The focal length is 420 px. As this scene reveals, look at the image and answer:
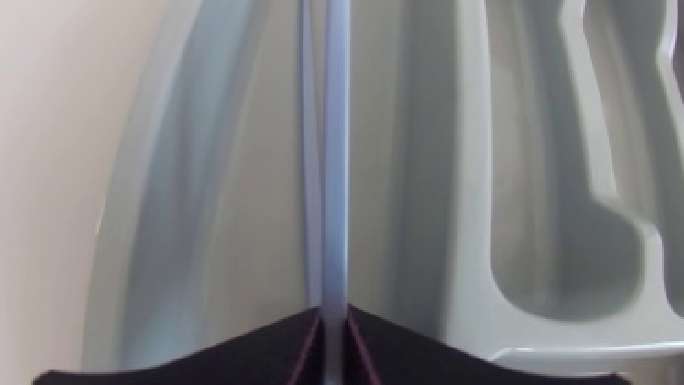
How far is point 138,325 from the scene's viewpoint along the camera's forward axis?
94mm

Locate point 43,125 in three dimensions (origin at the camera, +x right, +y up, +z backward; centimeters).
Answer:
(-12.9, 3.0, -14.5)

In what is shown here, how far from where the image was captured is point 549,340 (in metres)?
0.094

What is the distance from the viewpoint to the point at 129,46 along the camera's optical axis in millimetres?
161

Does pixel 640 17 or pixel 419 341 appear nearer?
pixel 419 341

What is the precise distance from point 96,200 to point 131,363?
0.075 meters

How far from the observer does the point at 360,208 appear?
0.485 feet

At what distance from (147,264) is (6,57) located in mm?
161

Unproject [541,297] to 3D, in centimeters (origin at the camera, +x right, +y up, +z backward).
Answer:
(7.6, -4.0, -14.3)

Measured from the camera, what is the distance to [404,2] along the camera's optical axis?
0.181 m

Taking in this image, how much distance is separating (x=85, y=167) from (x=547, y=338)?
16.8cm

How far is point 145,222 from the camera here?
0.095 metres

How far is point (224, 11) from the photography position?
0.129 m

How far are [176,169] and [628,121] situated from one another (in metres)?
0.206

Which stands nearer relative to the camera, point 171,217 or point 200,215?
point 171,217

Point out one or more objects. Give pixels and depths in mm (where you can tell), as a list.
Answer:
- thin blue knife [334,118]
- grey organizer [604,173]: 137 mm

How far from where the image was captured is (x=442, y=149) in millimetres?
120
